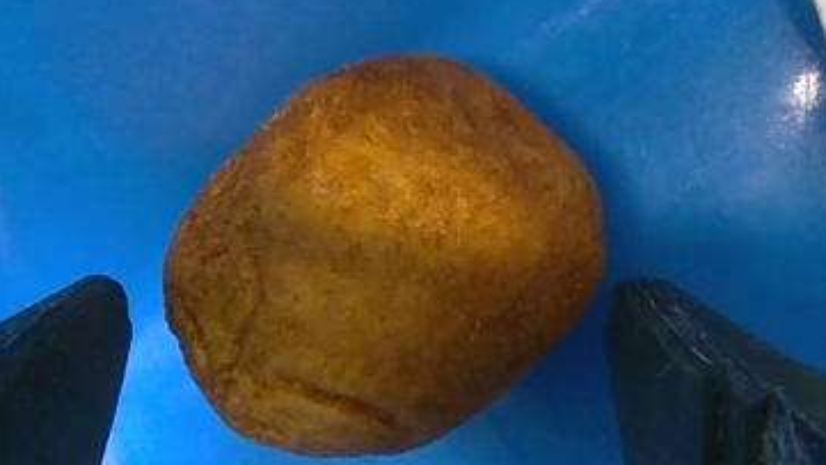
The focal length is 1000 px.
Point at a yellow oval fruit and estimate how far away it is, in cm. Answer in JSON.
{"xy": [387, 246], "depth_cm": 12.3}
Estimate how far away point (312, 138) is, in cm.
12.8
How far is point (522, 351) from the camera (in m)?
0.131
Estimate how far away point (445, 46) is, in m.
0.160
